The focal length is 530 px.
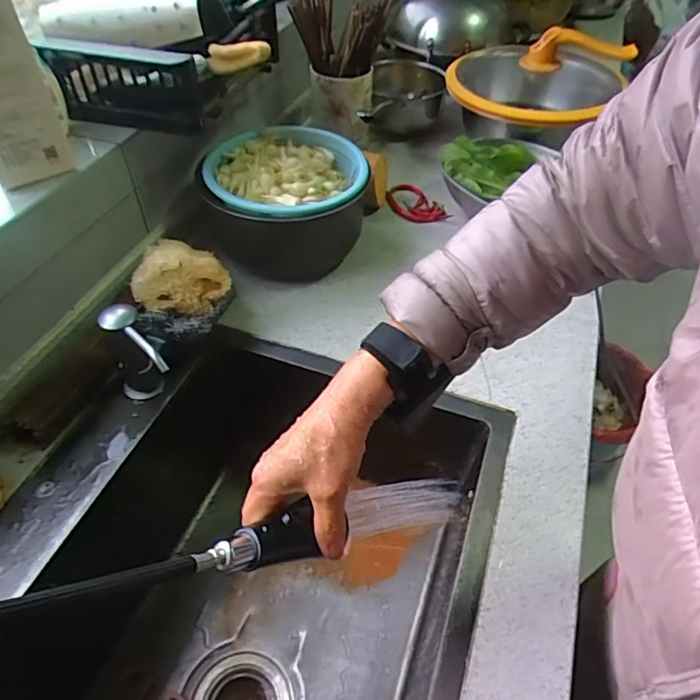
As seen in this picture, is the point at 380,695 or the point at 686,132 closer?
the point at 686,132

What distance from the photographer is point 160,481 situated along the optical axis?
0.80m

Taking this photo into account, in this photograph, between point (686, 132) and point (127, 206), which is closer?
point (686, 132)

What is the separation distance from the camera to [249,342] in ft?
2.20

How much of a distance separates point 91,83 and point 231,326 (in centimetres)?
34.1

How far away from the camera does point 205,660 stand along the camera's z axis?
2.045ft

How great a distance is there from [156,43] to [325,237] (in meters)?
0.34

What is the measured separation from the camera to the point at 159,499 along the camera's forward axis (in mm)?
793

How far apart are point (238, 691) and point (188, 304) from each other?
0.48m

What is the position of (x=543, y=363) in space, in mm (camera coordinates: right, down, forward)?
(238, 17, 655)

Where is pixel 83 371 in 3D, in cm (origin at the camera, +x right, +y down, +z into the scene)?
(-30.1, 2.5, 60.0)

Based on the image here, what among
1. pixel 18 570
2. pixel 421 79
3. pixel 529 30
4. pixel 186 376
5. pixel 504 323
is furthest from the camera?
pixel 529 30

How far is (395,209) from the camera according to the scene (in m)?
0.88

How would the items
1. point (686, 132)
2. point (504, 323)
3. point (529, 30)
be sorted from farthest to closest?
1. point (529, 30)
2. point (504, 323)
3. point (686, 132)

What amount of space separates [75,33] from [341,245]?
442 mm

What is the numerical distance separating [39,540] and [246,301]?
0.36 metres

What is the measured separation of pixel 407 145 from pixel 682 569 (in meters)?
0.96

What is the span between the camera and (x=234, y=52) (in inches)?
24.47

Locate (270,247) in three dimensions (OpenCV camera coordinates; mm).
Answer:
(-123, -159, 823)

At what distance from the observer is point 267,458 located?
39.4 centimetres

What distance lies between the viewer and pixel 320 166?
2.466ft

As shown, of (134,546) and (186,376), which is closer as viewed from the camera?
(186,376)

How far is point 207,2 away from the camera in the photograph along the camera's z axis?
64.4 cm
